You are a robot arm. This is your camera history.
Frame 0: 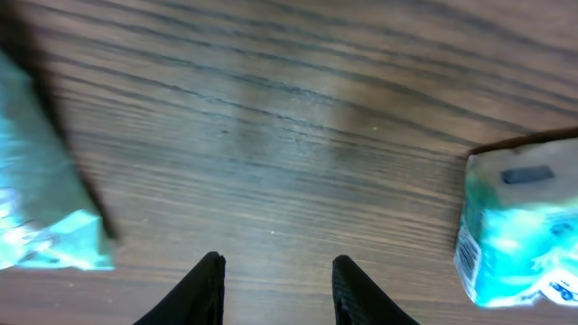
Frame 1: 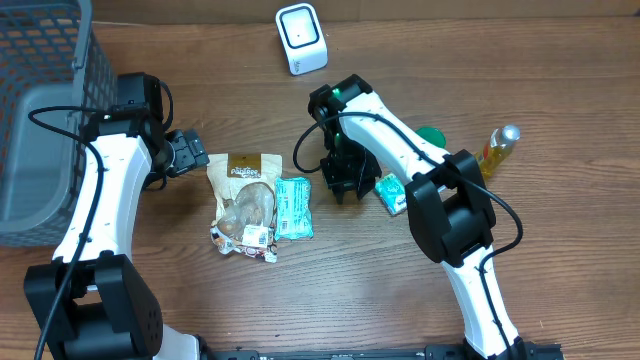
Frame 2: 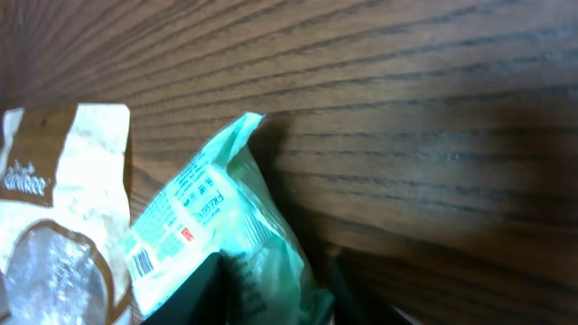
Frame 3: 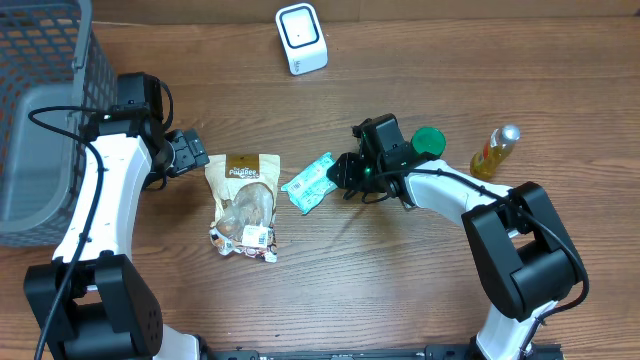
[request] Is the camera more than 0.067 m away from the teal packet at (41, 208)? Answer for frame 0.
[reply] yes
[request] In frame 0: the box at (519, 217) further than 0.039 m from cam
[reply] yes
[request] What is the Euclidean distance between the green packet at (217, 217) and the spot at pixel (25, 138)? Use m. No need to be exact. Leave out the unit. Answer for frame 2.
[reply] 0.19
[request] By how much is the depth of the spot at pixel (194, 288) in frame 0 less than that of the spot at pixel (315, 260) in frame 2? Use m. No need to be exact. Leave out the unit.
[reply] 0.04
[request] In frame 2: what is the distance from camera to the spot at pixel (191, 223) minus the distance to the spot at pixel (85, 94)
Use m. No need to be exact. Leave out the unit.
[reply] -0.10
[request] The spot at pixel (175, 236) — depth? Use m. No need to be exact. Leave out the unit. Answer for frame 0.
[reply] 0.14
